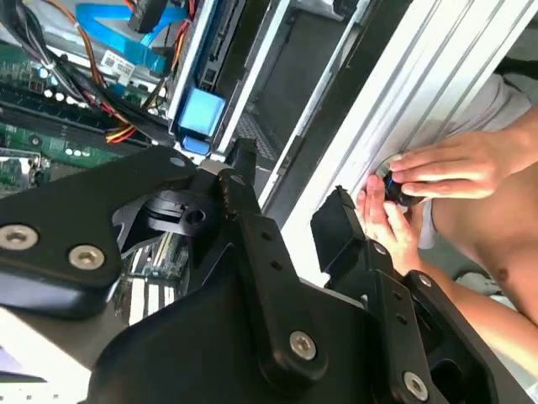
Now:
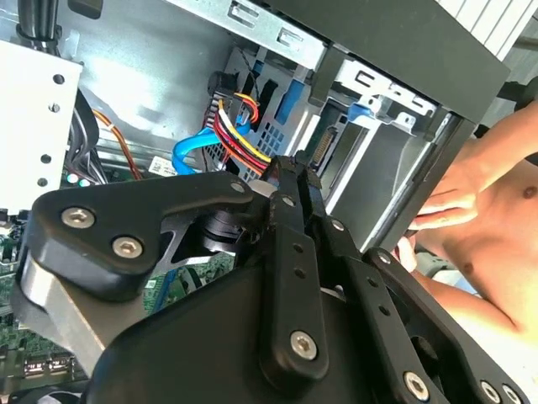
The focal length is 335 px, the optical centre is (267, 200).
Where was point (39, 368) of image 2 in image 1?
hidden
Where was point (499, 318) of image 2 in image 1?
[533, 334]
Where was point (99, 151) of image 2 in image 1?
[73, 55]
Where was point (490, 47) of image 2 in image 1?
out of view
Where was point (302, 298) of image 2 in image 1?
on the gripper
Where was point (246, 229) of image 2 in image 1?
moved
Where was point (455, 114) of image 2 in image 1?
out of view
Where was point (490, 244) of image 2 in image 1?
[532, 248]
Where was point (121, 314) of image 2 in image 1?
on the gripper
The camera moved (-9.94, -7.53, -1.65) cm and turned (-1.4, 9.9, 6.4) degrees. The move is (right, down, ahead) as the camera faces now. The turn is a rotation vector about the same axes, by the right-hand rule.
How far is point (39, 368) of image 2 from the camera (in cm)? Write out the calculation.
Same point in image 1: hidden, so can't triangulate
Estimated depth ≈ 33.7 cm
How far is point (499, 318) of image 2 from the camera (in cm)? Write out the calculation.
Same point in image 1: (533, 334)
Lens distortion: small
With the camera's turn undone = (533, 334) rotated by (1.4, -9.9, -6.4) degrees = (458, 287)
Shift in x = 458 - 499 = -41 px
Pixels from centre = 458 - 267 = 191 px
Depth = (focal length × move right - pixels from centre × move ahead) / shift = (335 × (-9.94) - 191 × (-1.65)) / (-41) = (-3329.9 - (-315.15)) / (-41) = -3014.75 / (-41) = 73.5 cm
